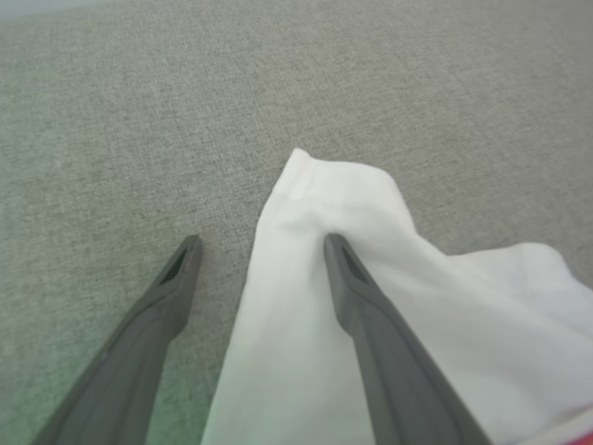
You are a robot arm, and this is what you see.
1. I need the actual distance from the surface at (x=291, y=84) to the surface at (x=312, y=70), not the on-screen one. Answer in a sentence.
The distance separating the surface at (x=291, y=84) and the surface at (x=312, y=70) is roughly 15 mm.
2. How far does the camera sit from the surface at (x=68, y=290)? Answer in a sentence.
From the lens, the surface at (x=68, y=290) is about 84 mm away.
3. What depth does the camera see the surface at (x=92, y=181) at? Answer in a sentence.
From the viewpoint of this photo, the surface at (x=92, y=181) is 101 mm away.
